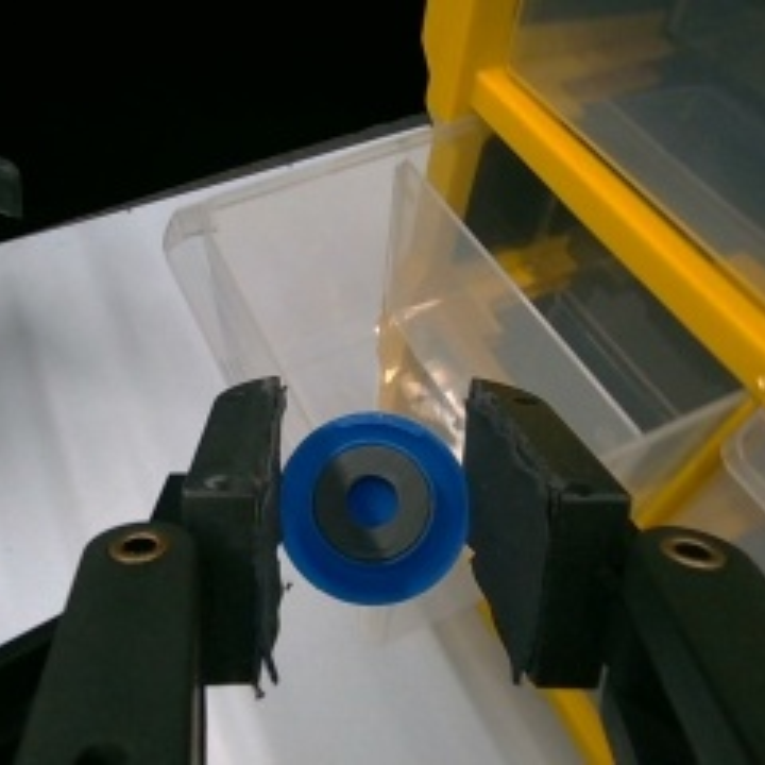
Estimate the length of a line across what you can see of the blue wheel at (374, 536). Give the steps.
Real size: about 2.4 cm
Endpoints: (374, 412), (374, 604)
Size in the image = 604 - 412 = 192 px
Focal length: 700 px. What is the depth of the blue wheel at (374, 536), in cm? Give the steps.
Distance from the camera = focal length * real size / size in the image = 700 * 2.4 / 192 = 8.8 cm
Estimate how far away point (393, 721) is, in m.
0.30
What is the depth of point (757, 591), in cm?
6.1
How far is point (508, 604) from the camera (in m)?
0.08
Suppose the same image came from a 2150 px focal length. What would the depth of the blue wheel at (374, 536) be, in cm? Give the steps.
Distance from the camera = focal length * real size / size in the image = 2150 * 2.4 / 192 = 26.9 cm
